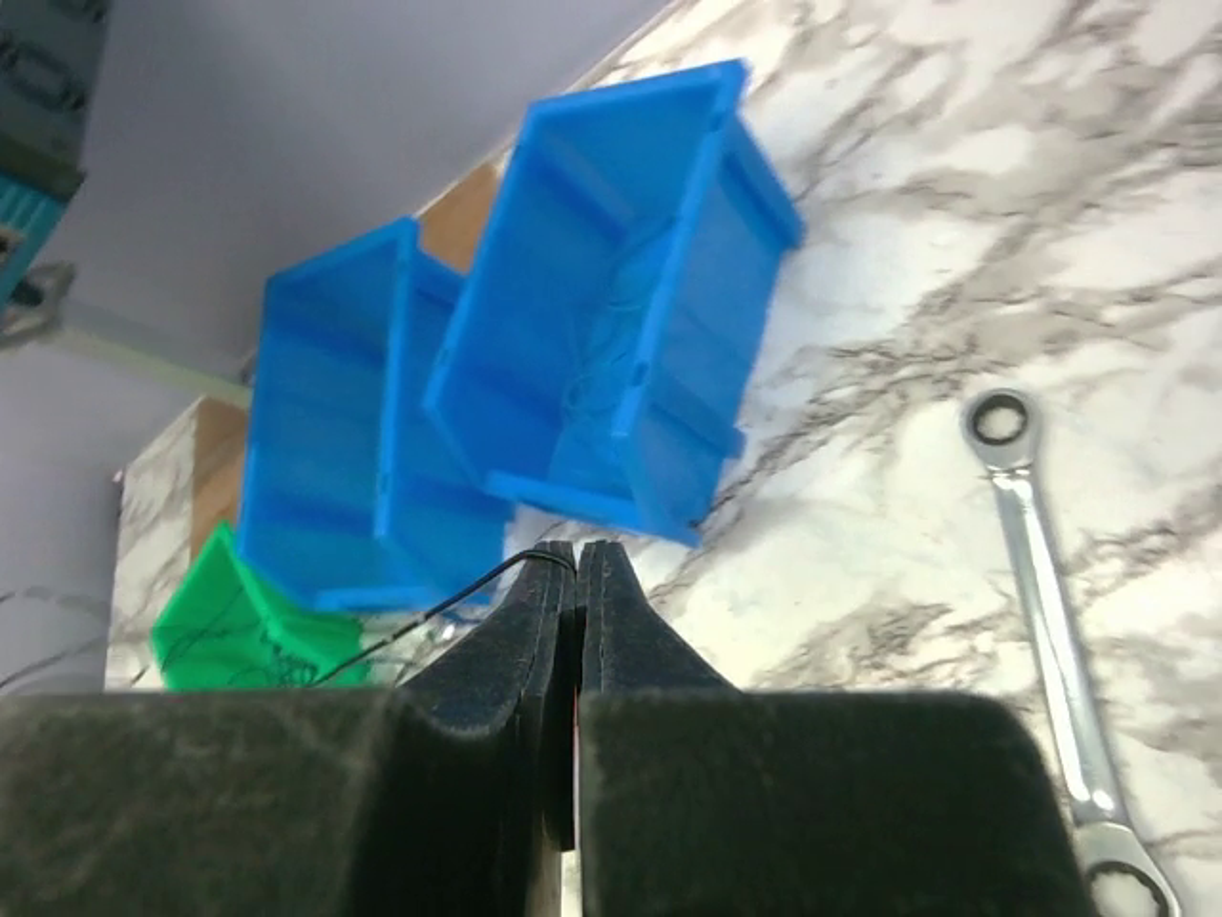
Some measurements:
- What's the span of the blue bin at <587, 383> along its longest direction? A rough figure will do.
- 25 cm
